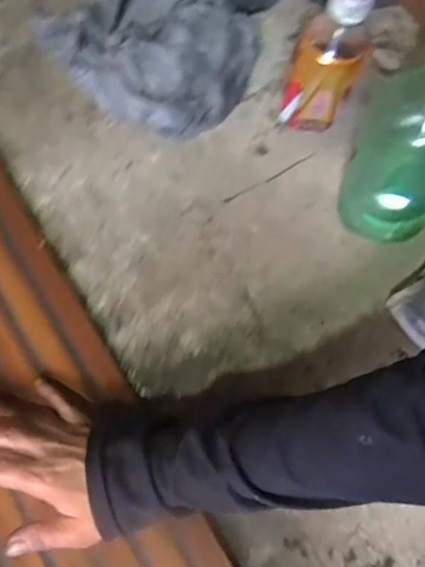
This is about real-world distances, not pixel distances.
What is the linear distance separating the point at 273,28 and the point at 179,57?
0.388ft

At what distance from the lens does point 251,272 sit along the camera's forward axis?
49.2cm

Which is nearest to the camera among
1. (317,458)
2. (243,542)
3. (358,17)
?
(317,458)

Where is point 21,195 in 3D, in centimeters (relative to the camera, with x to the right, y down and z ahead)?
(-18.0, -8.1, 48.6)

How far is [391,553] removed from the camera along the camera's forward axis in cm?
42.4

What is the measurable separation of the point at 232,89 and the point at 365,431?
1.210ft

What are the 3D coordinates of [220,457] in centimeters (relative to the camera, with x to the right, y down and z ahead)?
(0.5, 11.7, 33.8)

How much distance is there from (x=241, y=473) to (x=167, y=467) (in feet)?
0.17

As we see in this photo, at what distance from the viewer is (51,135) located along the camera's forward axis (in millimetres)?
519

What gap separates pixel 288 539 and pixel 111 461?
0.571 ft

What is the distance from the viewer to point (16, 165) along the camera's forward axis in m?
0.50

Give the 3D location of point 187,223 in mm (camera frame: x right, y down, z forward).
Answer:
(-25, -54, 501)

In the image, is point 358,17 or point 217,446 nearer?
point 217,446

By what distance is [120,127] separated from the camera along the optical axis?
0.52 metres

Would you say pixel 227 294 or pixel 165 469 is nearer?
pixel 165 469

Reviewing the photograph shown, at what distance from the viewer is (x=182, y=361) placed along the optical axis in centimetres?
45.9

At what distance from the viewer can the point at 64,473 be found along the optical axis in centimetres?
34.9

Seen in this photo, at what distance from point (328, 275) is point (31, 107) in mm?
331

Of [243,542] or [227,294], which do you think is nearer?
[243,542]

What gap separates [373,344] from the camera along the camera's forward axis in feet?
1.58

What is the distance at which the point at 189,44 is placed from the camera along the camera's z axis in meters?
0.54

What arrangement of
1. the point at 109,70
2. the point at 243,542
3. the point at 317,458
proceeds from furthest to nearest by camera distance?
1. the point at 109,70
2. the point at 243,542
3. the point at 317,458

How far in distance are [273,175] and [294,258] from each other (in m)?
0.09
